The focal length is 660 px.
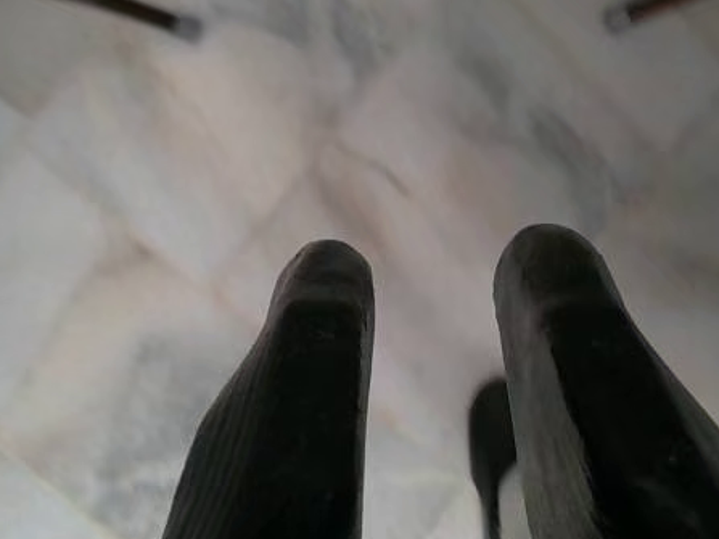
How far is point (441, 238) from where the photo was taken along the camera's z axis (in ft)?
2.070

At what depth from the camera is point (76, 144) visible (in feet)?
2.203

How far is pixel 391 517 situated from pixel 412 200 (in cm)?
30.1

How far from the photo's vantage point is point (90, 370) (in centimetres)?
65.6

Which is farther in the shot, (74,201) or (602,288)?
(74,201)

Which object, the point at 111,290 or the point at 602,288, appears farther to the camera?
the point at 111,290

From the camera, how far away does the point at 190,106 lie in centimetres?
66.1

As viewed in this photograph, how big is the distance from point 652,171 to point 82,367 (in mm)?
588

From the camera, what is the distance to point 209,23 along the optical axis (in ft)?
2.186

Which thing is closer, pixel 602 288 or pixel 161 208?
pixel 602 288

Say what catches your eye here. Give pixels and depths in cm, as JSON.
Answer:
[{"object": "pale tiled floor", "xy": [354, 82], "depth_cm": 64.6}]

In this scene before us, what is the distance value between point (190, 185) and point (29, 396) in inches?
10.21

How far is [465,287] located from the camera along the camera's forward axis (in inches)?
24.68

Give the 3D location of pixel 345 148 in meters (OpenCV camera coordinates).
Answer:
(-0.015, -0.120, 0.644)

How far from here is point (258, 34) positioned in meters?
0.660

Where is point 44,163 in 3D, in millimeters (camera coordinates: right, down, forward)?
(-322, -109, 674)

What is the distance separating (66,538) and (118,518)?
0.053 meters

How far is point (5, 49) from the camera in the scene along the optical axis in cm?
69.7
